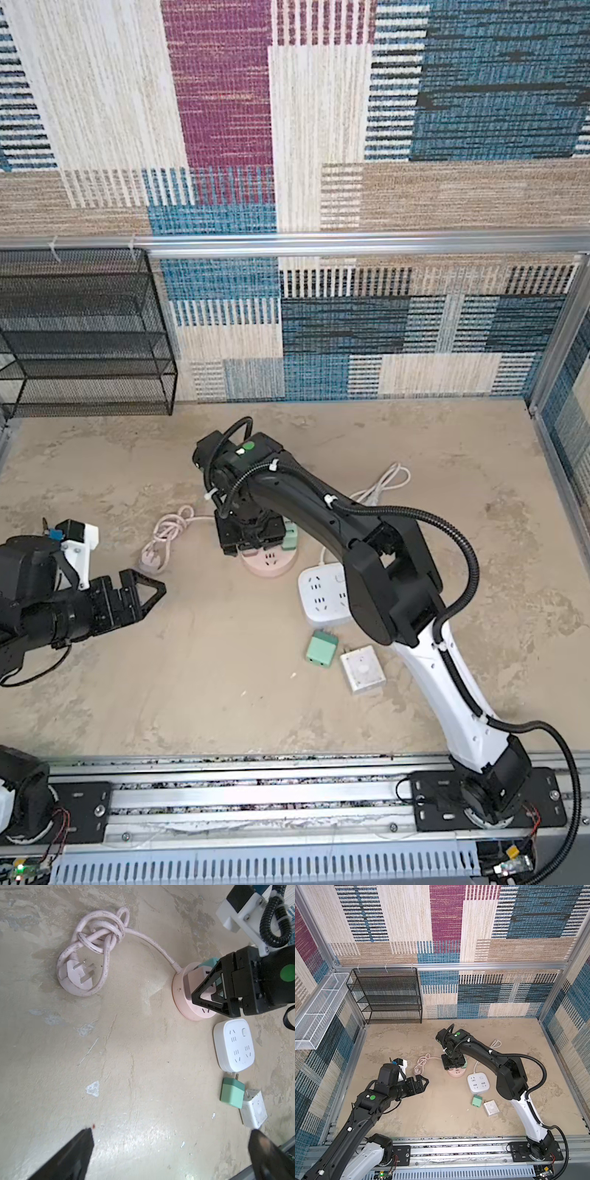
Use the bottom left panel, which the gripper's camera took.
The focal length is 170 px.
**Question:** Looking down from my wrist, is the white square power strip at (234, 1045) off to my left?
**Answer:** no

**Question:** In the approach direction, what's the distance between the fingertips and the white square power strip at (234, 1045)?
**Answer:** 22.8cm

